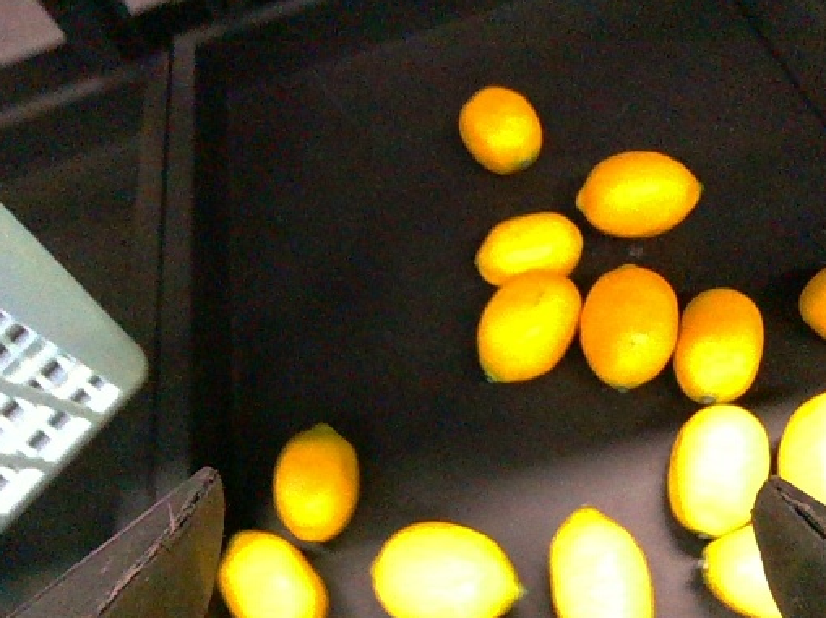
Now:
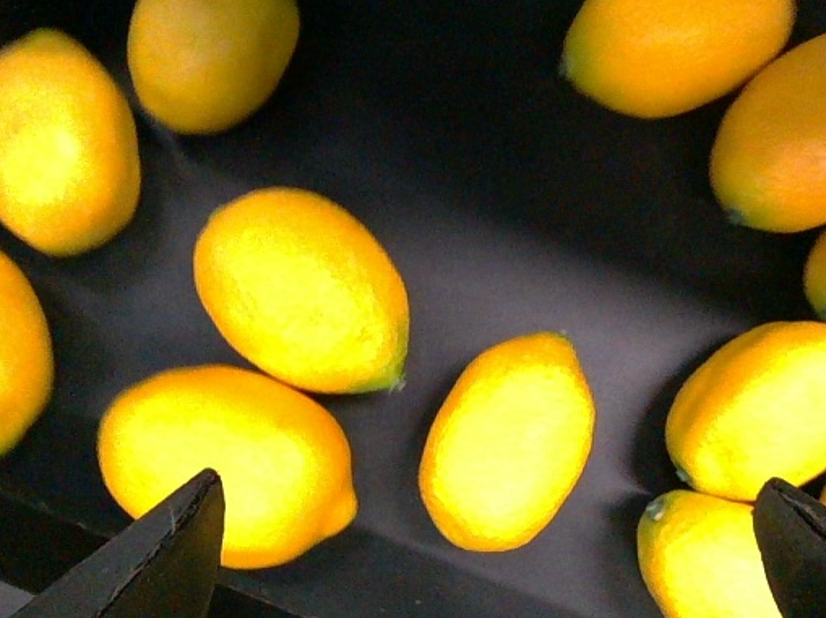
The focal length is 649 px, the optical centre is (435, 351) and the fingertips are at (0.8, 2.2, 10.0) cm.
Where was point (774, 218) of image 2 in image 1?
[640, 376]
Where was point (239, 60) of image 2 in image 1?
[337, 484]
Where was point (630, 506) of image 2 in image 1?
[697, 574]
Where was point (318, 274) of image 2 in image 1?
[446, 560]
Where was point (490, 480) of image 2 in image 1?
[603, 607]
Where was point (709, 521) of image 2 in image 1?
[732, 549]
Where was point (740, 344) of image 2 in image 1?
[678, 445]
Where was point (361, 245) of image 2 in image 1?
[455, 532]
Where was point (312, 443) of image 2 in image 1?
out of view
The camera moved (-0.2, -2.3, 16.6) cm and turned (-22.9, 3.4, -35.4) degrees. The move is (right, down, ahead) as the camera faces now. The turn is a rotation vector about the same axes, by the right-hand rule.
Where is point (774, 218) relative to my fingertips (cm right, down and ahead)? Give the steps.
Same point in image 1: (640, 376)
Lens distortion: small
Without the rotation = (640, 376) rotated by (22.9, -3.4, 35.4) degrees = (631, 234)
Parallax in x = 631 − 774 = -143 px
Pixels from centre = 631 − 435 = 196 px
Depth = (focal length × move right − pixels from centre × move ahead) ÷ parallax = (649 × (-0.2) − 196 × 16.6) ÷ (-143) = (-129.8 − 3253.6) ÷ (-143) = -3383.4 ÷ (-143) = 23.7 cm
Right of the camera ≈ 12.6 cm
Down from the camera ≈ -4.9 cm
Offset = (right, down, depth) − fingertips = (12.6, -4.9, 23.7) − (0.8, 2.2, 10.0) = (11.8, -7.1, 13.7) cm
Is that point where the fingertips would close? no
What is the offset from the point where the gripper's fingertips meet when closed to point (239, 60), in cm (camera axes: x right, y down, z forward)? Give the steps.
Same point in image 1: (337, 484)
Lens distortion: small
Without the rotation = (337, 484) rotated by (22.9, -3.4, 35.4) degrees = (316, 141)
Parallax in y = 141 − 60 = 81 px
Pixels from centre = 141 − 351 = -210 px
Depth = (focal length × move down − pixels from centre × move ahead) ÷ parallax = (649 × (-2.3) − (-210) × 16.6) ÷ 81 = (-1492.7 − (-3486)) ÷ 81 = 1993.3 ÷ 81 = 24.6 cm
Right of the camera = (x − centre x) × depth ÷ focal length = (239 − 435) × 24.6 ÷ 649 = -7.4 cm
Down from the camera = (y − centre y) × depth ÷ focal length = (60 − 351) × 24.6 ÷ 649 = -11.0 cm
Offset = (right, down, depth) − fingertips = (-7.4, -11.0, 24.6) − (0.8, 2.2, 10.0) = (-8.2, -13.2, 14.6) cm
Is that point where the fingertips would close? no
